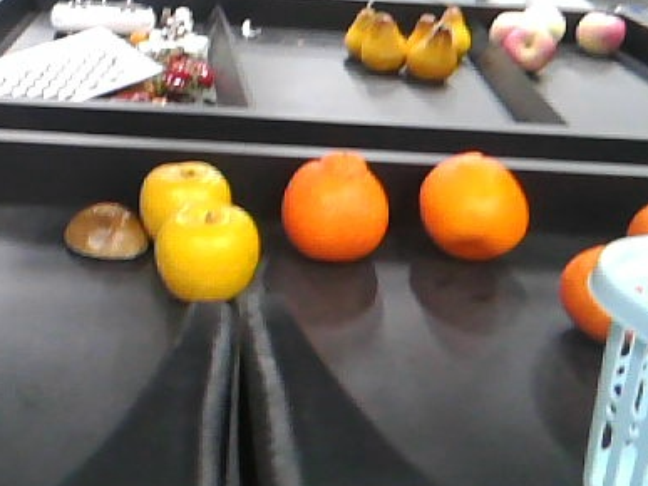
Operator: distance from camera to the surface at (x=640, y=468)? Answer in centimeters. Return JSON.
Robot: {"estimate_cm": 46.9}
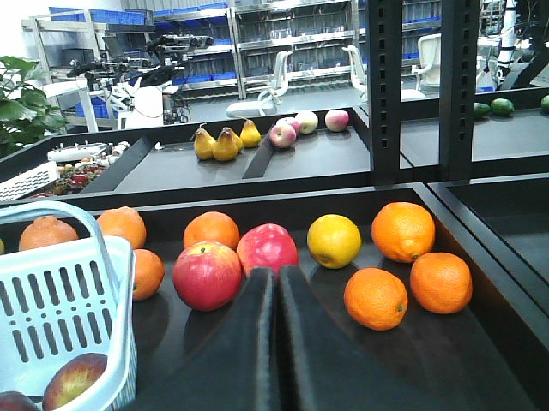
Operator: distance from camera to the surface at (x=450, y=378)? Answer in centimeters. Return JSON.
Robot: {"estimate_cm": 45.5}
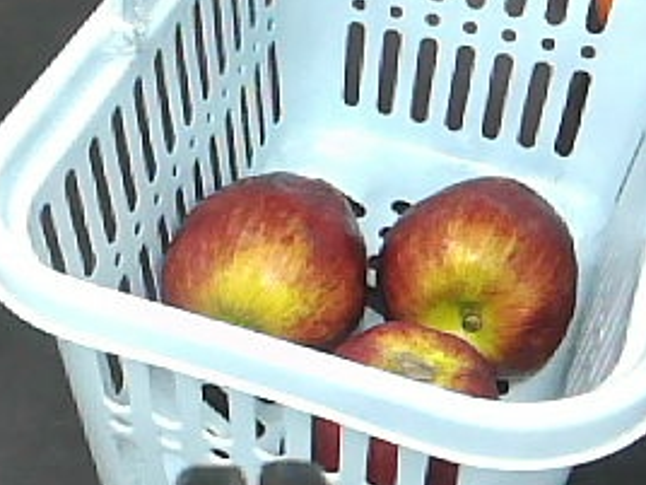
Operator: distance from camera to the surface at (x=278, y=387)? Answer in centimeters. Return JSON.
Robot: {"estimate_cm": 30.7}
